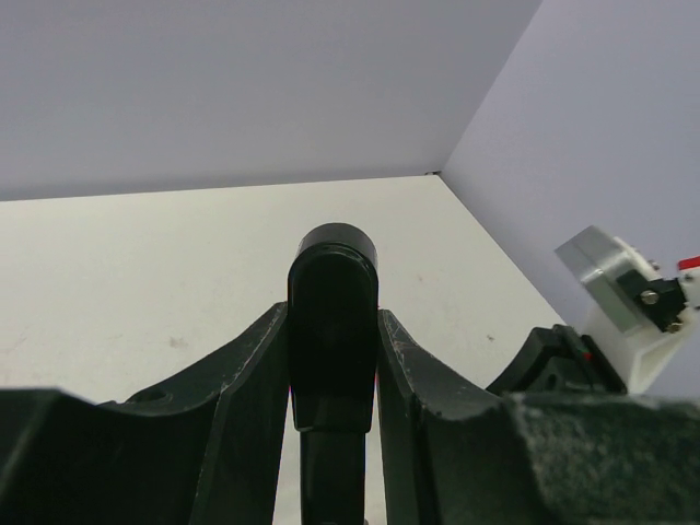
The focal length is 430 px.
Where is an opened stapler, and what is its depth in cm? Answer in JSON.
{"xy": [334, 263], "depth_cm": 12.1}
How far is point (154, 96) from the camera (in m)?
0.535
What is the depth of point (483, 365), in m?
0.619
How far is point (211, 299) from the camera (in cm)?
54.2
